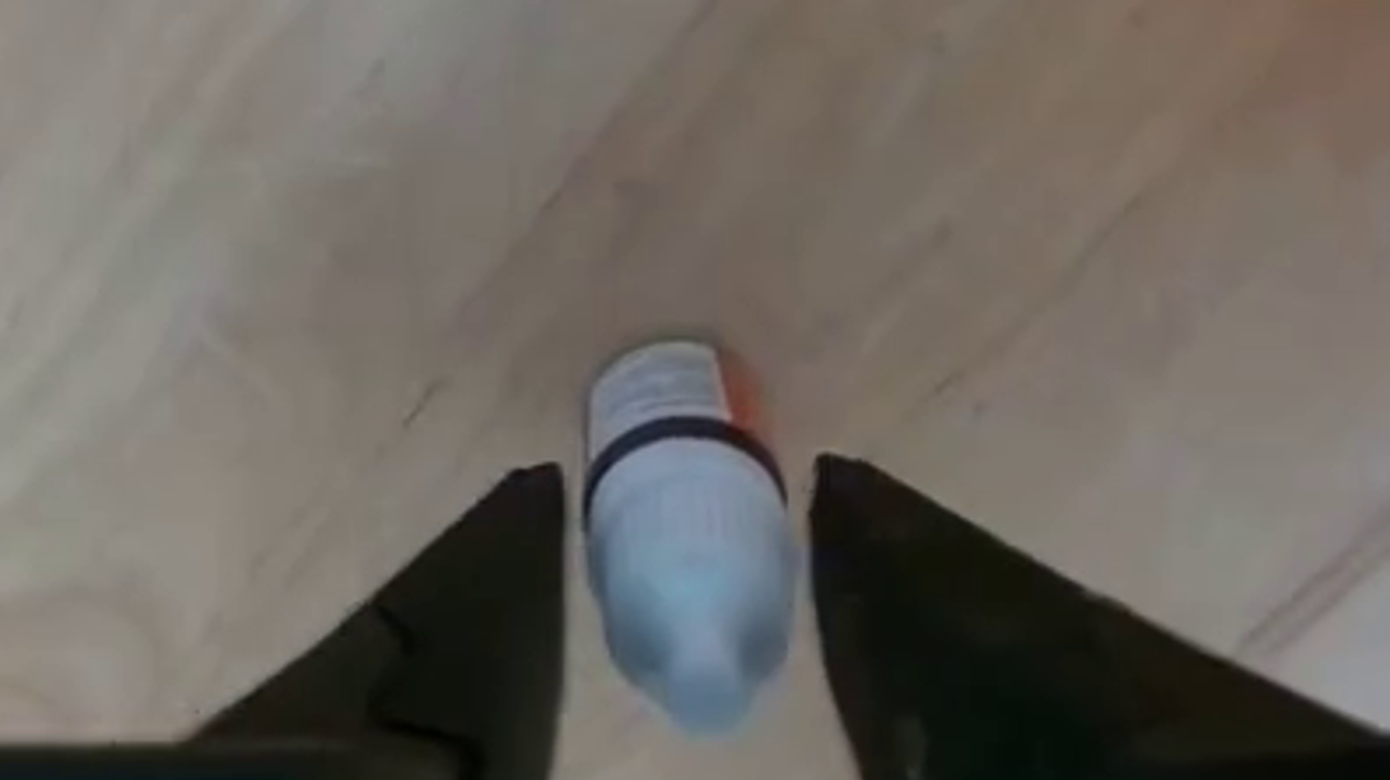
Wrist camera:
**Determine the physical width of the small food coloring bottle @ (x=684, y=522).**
1.8 cm.

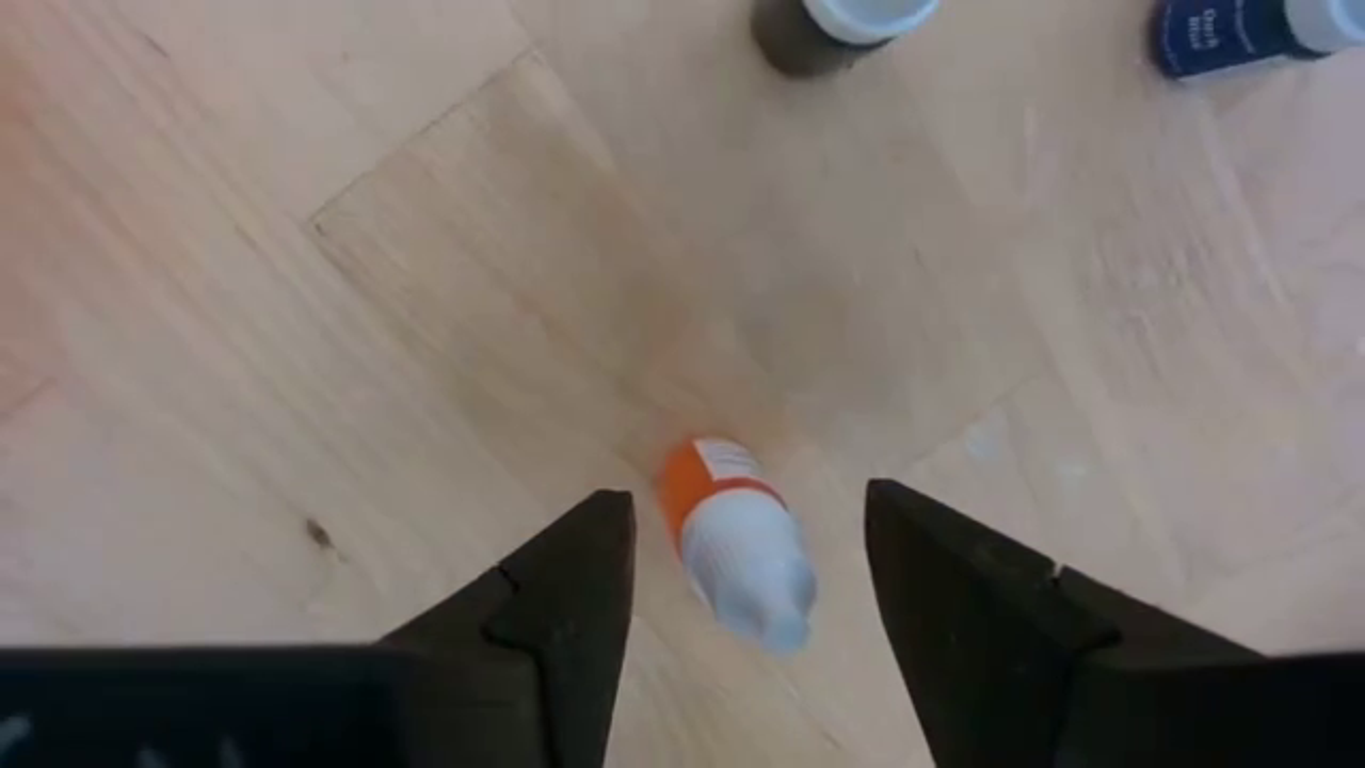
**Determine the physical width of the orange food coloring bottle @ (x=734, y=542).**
1.7 cm.

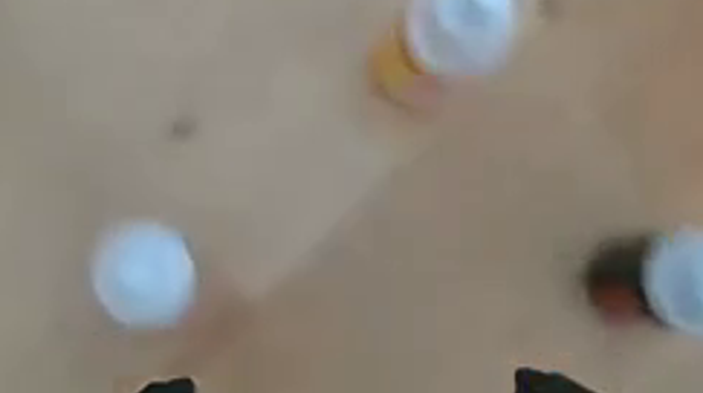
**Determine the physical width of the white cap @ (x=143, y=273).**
2.1 cm.

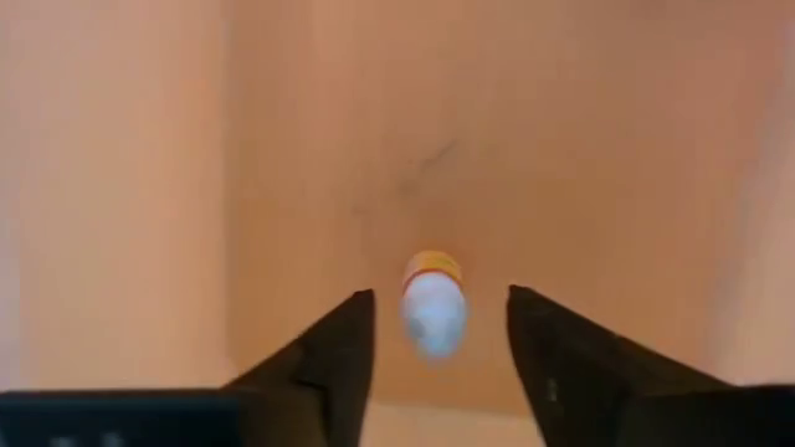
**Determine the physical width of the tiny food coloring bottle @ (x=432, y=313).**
1.6 cm.

